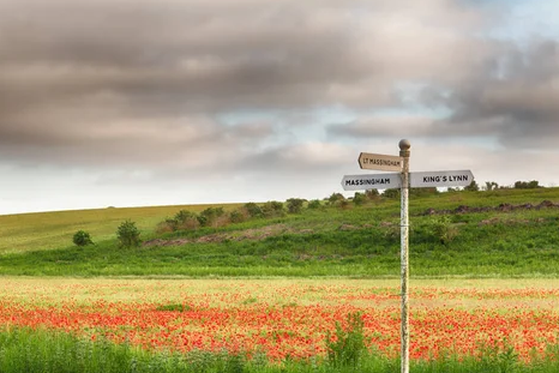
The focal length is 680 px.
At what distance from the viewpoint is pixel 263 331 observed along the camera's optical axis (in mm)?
18269

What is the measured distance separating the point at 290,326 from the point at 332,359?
803 cm

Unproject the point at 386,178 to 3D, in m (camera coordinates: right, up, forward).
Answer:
(1.58, 0.12, 9.99)

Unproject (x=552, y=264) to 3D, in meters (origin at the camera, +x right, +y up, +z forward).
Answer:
(18.45, -5.27, 45.48)

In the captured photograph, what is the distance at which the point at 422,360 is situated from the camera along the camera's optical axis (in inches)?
453

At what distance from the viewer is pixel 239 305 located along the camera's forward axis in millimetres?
26616

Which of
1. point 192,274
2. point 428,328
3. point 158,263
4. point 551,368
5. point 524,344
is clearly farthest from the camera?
point 158,263

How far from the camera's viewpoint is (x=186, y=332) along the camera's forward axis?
56.3 ft

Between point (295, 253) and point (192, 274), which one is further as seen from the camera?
point (295, 253)

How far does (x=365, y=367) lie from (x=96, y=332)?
8.69 m

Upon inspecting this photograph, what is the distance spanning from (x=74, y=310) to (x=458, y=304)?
1437 cm

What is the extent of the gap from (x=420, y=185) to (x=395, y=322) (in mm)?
11024

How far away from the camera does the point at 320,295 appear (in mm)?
30462

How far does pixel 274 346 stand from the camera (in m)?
15.2

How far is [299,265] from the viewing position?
5484 centimetres

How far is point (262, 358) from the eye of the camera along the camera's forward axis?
11.7m

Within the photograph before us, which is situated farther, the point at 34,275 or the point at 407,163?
the point at 34,275

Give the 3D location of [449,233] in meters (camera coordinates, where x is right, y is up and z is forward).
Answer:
(14.51, -4.00, 57.84)

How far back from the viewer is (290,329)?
740 inches

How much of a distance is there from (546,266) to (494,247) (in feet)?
35.5

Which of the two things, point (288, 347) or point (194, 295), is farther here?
point (194, 295)

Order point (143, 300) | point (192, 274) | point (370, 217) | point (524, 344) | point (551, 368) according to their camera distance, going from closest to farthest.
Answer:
point (551, 368) < point (524, 344) < point (143, 300) < point (192, 274) < point (370, 217)

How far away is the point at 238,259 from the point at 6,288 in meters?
23.2
